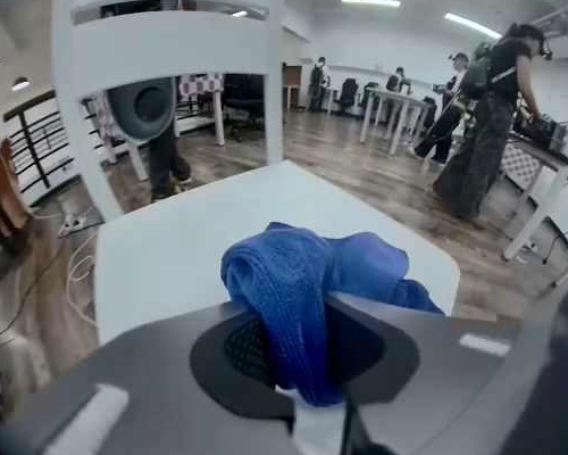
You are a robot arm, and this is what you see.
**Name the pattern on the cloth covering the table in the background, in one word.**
Checkered

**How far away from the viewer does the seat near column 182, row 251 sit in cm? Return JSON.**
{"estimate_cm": 19.4}

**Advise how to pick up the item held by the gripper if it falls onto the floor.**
Pinch a raised fold and lift.

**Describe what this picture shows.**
A gripper holds a blue cloth over a white chair in a room with a wood-look floor, where several people stand near tables.

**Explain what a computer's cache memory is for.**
Cache memory keeps frequently used data close to the processor so it can be reached faster.

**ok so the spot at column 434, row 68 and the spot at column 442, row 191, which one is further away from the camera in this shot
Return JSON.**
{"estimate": "spot at column 434, row 68"}

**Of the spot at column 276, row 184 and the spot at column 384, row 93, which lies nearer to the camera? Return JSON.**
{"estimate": "spot at column 276, row 184"}

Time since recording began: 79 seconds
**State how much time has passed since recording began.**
79 seconds have passed since recording began.

